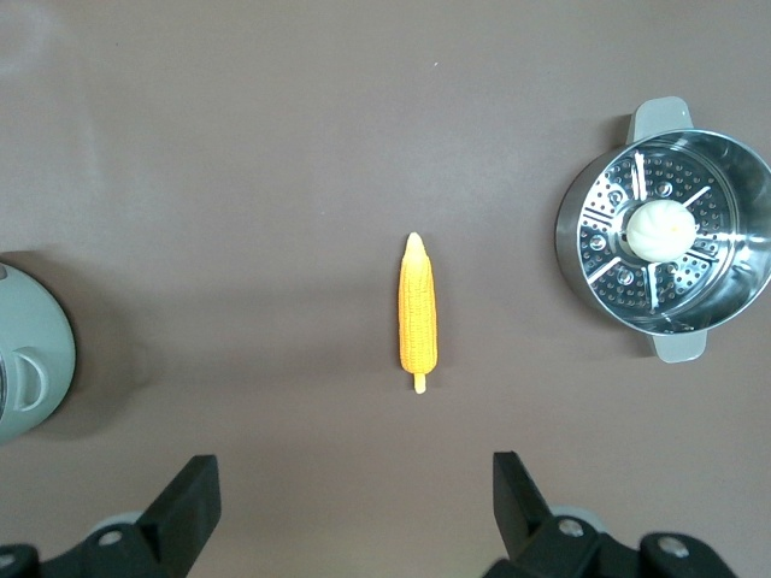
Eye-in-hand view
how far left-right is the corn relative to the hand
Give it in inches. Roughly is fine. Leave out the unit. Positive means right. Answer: 2
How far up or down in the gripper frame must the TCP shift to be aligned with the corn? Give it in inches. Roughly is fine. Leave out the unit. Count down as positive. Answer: -1
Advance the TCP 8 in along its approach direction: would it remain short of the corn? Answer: yes
